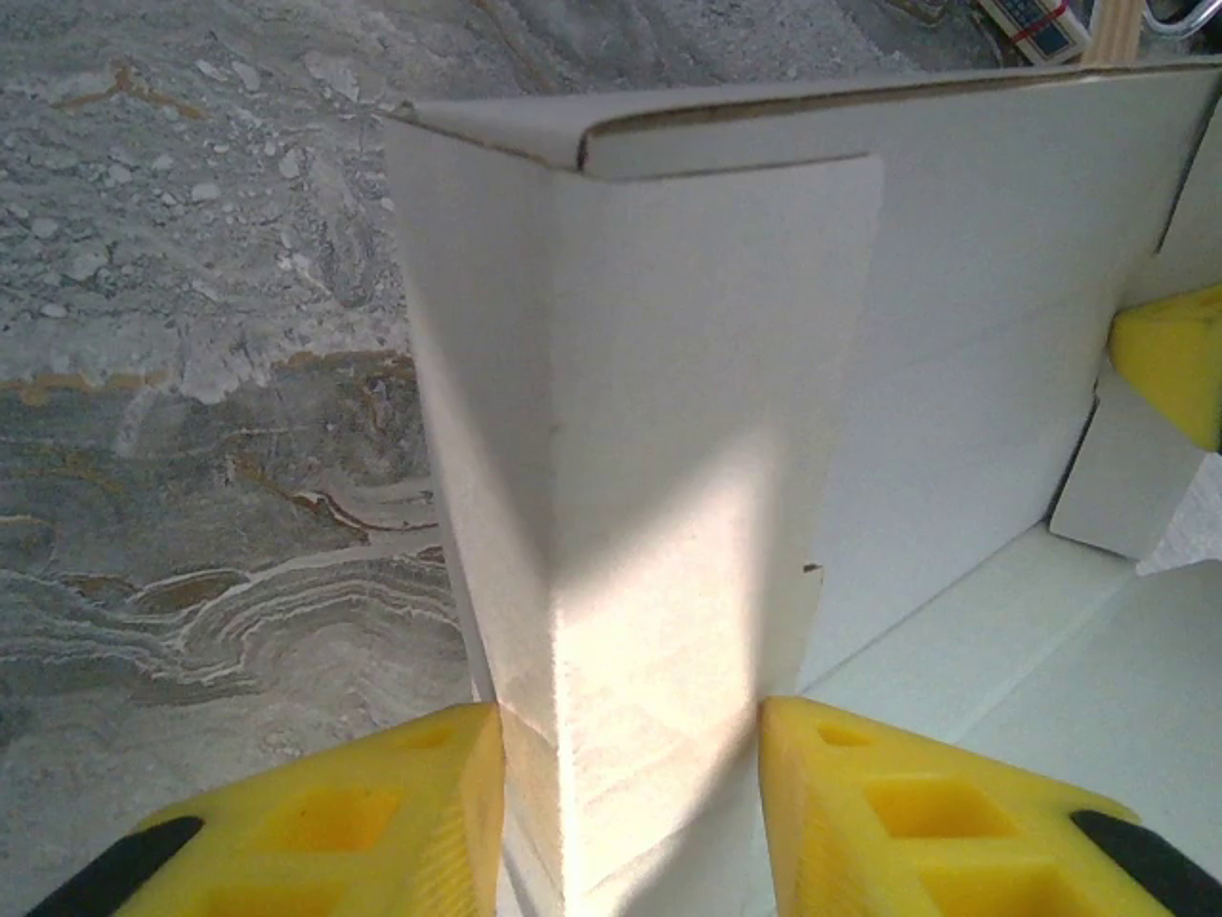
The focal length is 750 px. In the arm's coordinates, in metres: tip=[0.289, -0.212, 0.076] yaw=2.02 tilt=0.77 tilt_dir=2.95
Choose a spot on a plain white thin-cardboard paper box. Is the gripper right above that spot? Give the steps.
Plain white thin-cardboard paper box: at (757, 339)
Going straight down, the gripper lands at: (630, 741)
Error right in the image ≈ -0.006 m (measured in the arm's xy plane; from this camera angle, the point appears right of the landing spot)
Error up in the image ≈ 0.042 m
Image right, in the arm's axes = (cos(yaw), sin(yaw)) = (cos(2.02), sin(2.02)) = (-0.434, 0.901)
Image up, in the arm's axes = (-sin(yaw), cos(yaw)) = (-0.901, -0.434)
Move = error right * image right + error up * image up = -0.006 * (-0.434, 0.901) + 0.042 * (-0.901, -0.434) = (-0.035, -0.024) m
Goal = tip + move = (0.289, -0.212) + (-0.035, -0.024) = (0.254, -0.236) m
Length of the move = sqrt((-0.035)^2 + (-0.024)^2) = 0.042 m
Lined up (within 0.02 m)? 0.042 >= 0.02, so no
